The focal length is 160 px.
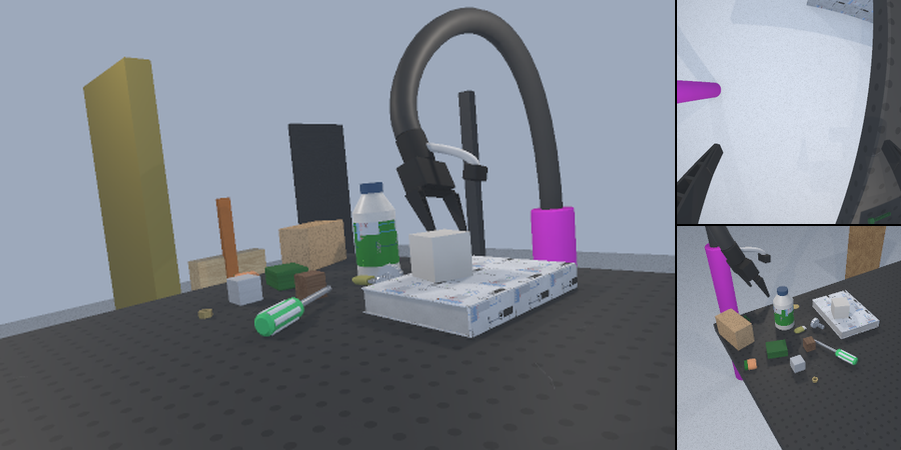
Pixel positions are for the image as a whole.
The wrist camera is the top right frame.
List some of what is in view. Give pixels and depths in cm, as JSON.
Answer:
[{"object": "bolt", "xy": [872, 219], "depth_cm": 12.2}]

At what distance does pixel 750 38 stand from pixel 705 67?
333mm

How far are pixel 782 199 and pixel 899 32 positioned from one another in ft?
3.833

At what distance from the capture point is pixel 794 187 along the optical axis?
100.3 cm

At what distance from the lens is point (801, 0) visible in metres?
0.821

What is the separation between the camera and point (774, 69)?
88.3 centimetres

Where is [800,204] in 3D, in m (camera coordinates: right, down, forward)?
(0.070, 0.689, 1.029)

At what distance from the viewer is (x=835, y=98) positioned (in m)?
0.924

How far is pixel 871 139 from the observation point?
0.121 metres

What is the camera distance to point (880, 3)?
0.352 feet

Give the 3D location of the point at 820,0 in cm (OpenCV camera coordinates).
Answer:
(17.4, -65.4, 74.5)

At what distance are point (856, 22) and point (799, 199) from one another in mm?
1308

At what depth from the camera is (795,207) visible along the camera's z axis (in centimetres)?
103.2

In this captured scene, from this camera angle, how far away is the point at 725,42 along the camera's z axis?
2.767ft
